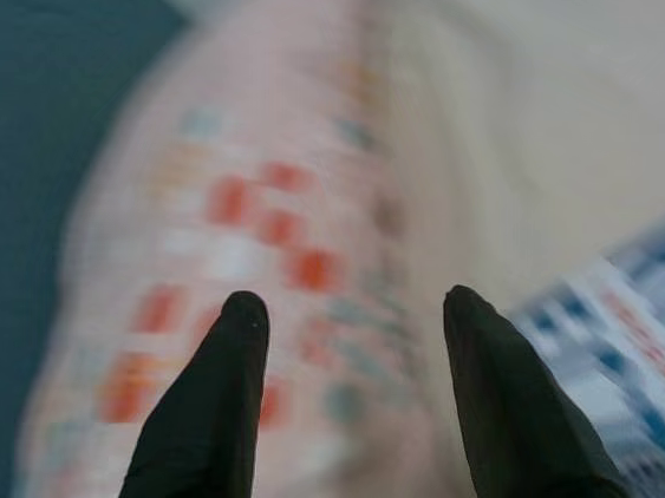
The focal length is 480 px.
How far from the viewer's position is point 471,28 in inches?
18.17

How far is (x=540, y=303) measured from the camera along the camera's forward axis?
279 mm

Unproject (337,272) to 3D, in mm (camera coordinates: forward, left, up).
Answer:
(266, -3, -13)

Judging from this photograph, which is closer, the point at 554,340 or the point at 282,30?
the point at 554,340

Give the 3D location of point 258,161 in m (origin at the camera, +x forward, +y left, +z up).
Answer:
(0.327, 0.050, 0.060)

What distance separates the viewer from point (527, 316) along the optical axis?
0.924ft

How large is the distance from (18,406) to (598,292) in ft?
1.463

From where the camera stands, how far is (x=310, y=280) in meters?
0.263

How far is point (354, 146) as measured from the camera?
1.064ft

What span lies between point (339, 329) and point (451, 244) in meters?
0.141

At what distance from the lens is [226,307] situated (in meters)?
0.097

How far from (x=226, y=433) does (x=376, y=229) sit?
23.0 cm

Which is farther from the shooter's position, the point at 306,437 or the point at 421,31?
the point at 421,31

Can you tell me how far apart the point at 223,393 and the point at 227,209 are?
0.822 ft

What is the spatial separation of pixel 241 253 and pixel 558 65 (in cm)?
27.3

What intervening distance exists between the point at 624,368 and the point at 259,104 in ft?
0.961

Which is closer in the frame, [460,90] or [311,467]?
[311,467]

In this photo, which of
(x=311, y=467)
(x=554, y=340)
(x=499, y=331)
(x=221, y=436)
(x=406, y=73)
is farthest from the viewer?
(x=406, y=73)

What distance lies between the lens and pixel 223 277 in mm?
276

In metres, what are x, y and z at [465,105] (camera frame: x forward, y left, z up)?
(0.417, -0.114, 0.123)

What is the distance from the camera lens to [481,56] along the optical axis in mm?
433

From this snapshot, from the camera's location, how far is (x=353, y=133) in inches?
13.06

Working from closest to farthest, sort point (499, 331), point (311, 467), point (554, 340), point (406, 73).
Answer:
point (499, 331) < point (311, 467) < point (554, 340) < point (406, 73)
